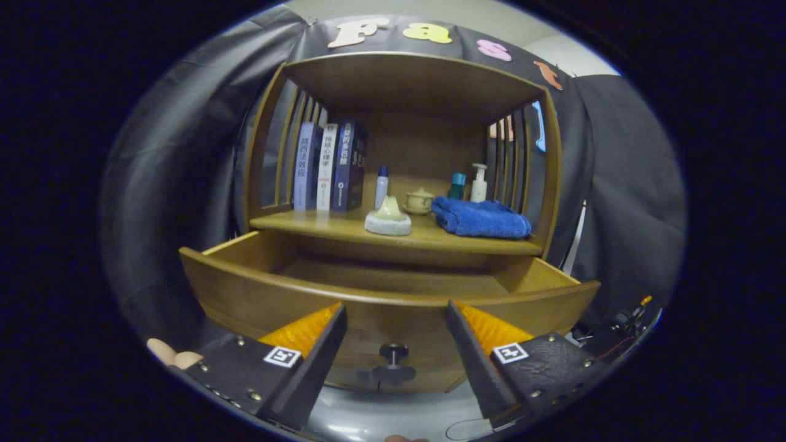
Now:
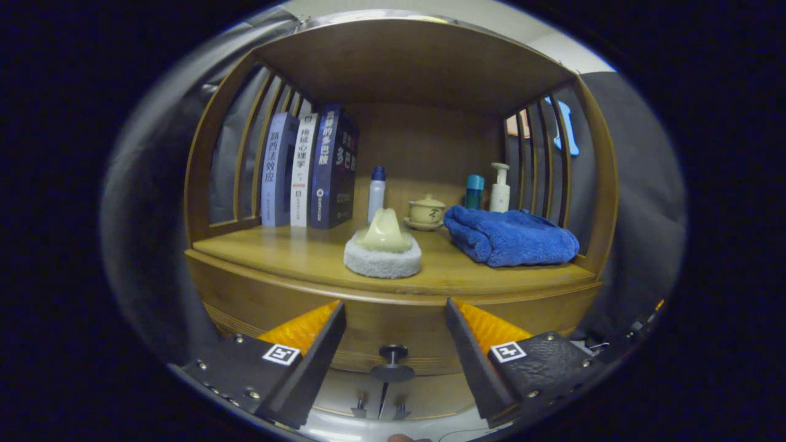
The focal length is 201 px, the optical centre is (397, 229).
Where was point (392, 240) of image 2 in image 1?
[394, 214]
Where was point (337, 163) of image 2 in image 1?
[353, 163]
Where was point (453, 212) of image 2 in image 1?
[437, 201]
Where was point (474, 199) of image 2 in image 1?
[457, 192]
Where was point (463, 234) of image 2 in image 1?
[442, 215]
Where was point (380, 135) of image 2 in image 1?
[384, 139]
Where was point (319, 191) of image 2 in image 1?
[340, 184]
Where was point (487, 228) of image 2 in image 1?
[456, 209]
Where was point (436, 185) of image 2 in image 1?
[428, 180]
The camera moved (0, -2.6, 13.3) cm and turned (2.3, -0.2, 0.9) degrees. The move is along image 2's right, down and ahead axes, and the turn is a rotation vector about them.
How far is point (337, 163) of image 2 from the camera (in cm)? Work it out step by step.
Match in image 1: (353, 163)
Lens distortion: too large to triangulate
Estimated depth ≈ 34.5 cm
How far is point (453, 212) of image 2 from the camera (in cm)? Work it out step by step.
Match in image 1: (437, 201)
Lens distortion: small
Without the rotation = (437, 201) rotated by (-2.3, 0.2, -0.9) degrees = (437, 209)
Shift in x = 437 - 453 = -16 px
Pixels from centre = 437 - 397 = 40 px
Depth = (focal length · move right - pixels from centre · move ahead) / shift = (201 · 0 - 40 · 13.3) / (-16) = (0 - 532) / (-16) = -532 / (-16) = 33.2 cm
